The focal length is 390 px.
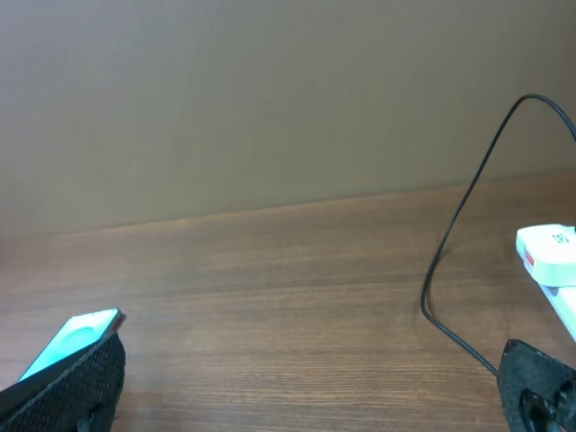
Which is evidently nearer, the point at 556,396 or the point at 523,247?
the point at 556,396

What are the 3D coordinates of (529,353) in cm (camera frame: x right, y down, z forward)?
(5.2, 3.0, 8.0)

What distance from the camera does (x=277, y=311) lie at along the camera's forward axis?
409 millimetres

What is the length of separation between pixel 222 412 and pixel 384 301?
17.8 centimetres

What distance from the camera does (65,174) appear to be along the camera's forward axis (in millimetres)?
720

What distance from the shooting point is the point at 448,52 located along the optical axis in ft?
1.66

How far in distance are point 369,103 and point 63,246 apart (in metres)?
0.59

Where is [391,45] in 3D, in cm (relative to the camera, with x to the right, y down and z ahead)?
(14.1, -23.1, 51.7)

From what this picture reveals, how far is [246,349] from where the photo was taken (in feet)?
1.22

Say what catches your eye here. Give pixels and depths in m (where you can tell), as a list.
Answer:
- brown wall (291,97): 0.576 m
- cable (453,226)

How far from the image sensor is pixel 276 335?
0.38m

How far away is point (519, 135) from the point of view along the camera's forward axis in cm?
53.4

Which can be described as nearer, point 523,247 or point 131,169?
point 523,247

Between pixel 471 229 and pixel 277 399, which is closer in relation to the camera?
pixel 277 399

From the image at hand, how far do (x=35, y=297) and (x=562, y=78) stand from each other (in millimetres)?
783

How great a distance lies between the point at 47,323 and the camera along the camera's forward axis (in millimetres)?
497

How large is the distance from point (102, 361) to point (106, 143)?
0.66 meters

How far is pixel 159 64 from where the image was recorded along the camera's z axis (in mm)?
592
